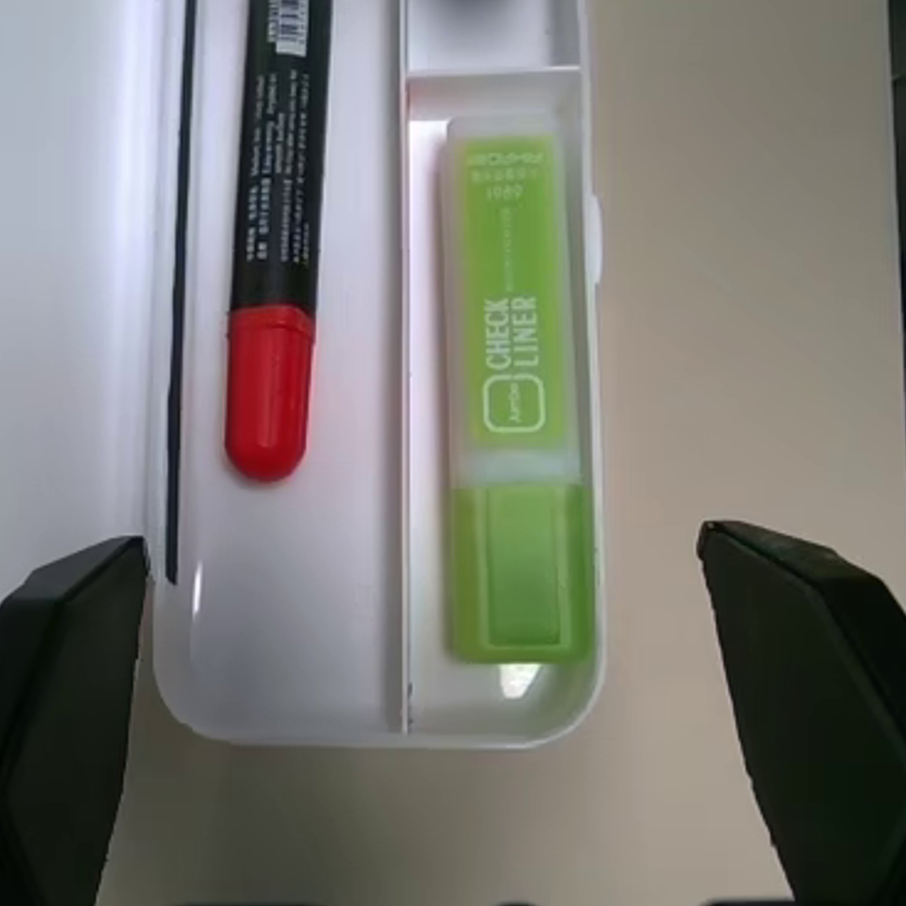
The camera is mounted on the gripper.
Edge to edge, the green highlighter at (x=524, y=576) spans 2.4 centimeters.
